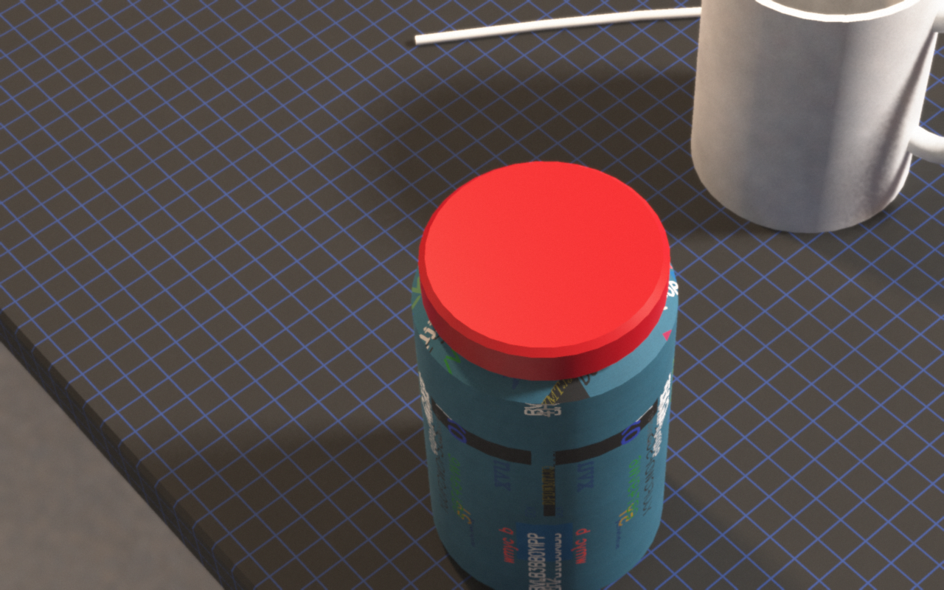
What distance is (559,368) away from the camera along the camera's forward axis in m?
0.546

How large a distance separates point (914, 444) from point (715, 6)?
16.8cm

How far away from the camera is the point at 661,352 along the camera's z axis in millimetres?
566

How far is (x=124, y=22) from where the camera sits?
0.825m

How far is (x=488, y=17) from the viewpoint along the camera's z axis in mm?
819

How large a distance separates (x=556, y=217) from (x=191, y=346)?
7.92 inches

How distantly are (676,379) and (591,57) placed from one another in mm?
163

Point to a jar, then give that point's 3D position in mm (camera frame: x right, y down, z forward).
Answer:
(545,375), at (21, 22, 548)

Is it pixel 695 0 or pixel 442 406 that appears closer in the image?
pixel 442 406

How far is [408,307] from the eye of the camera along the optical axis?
72.7 centimetres

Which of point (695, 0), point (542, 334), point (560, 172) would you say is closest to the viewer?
point (542, 334)

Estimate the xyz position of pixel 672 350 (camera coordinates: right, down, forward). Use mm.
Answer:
(59, 16, 580)

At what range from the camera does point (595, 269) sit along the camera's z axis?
0.557 metres

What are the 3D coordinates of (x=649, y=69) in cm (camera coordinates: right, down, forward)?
(7.2, -9.2, 79.7)

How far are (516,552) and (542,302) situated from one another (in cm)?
10.7

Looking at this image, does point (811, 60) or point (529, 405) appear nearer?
point (529, 405)

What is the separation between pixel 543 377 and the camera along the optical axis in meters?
0.549

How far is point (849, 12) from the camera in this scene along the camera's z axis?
75.7 cm
